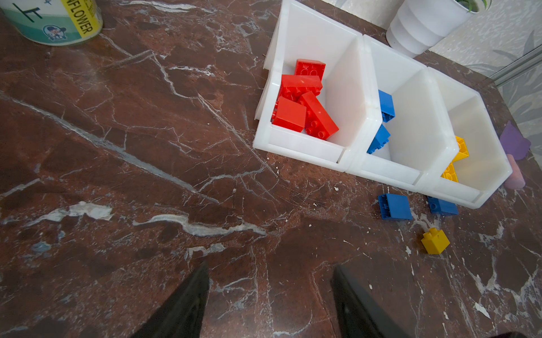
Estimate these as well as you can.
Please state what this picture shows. The picture shows a white container with three compartments holding red, blue and yellow toy bricks, with a few more bricks lying on a dark marbled surface.
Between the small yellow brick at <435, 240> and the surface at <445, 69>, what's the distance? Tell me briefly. I get 48.5 centimeters.
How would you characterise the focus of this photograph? The bricks and the container are reasonably clear, although fine detail is limited.
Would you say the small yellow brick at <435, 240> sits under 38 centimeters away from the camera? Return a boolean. True
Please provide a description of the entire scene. A white three-compartment container stands on a dark reddish-brown surface with pale veining, and its compartments hold red, blue and yellow bricks respectively. Two blue bricks and one yellow brick lie on the surface in front of it. A colourful can is partly visible at the upper left, a white pot stands behind the container, and two dark gripper fingers extend into view at the bottom.
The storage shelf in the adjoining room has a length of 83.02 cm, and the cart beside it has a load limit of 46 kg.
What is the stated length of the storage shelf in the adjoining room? The stated length of the storage shelf is 83.02 cm.
